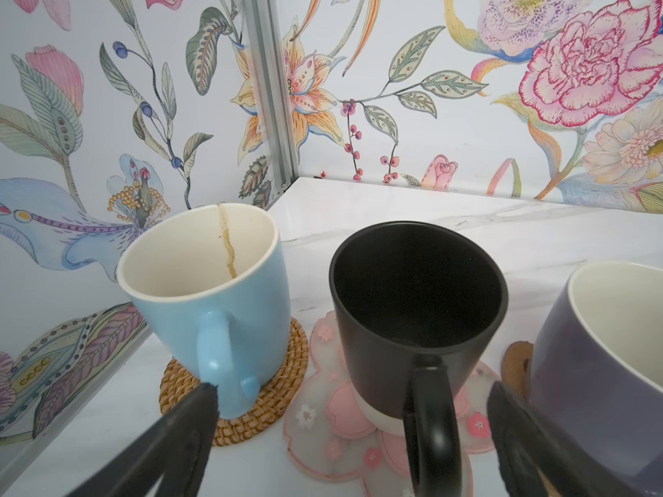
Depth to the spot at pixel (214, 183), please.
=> The spot at pixel (214, 183) is at a depth of 39.9cm.
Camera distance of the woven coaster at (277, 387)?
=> Looking through the camera, the woven coaster at (277, 387) is about 20.6cm away.
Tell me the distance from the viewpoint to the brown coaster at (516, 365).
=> The distance from the camera to the brown coaster at (516, 365) comes out to 20.2cm.
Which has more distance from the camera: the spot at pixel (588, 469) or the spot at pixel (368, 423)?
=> From the camera's viewpoint, the farther of the spot at pixel (368, 423) and the spot at pixel (588, 469) is the spot at pixel (368, 423).
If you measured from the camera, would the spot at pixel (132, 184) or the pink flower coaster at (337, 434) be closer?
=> In the depth comparison of the spot at pixel (132, 184) and the pink flower coaster at (337, 434), the closer one is the pink flower coaster at (337, 434).
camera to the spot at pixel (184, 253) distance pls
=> The spot at pixel (184, 253) is at a depth of 19.5cm.
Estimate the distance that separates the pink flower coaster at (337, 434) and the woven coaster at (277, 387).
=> The pink flower coaster at (337, 434) and the woven coaster at (277, 387) sit about 5.3cm from each other.
